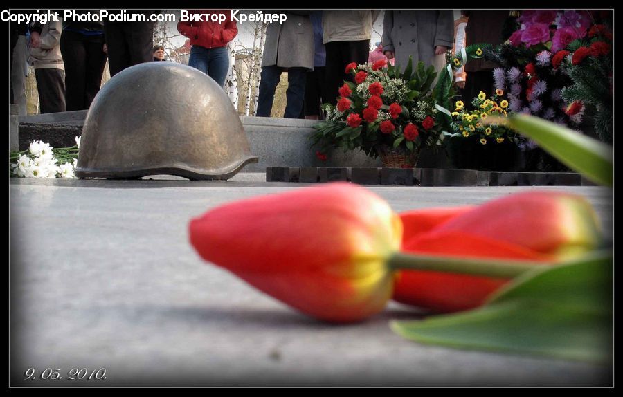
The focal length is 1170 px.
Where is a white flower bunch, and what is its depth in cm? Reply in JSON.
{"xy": [45, 161], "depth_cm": 310.0}
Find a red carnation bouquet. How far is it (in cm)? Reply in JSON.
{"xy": [383, 113], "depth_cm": 413.6}
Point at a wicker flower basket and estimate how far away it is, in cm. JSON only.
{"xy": [397, 157], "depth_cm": 415.0}
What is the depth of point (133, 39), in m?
4.093
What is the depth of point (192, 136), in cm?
310.4
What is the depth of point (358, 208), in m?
1.460
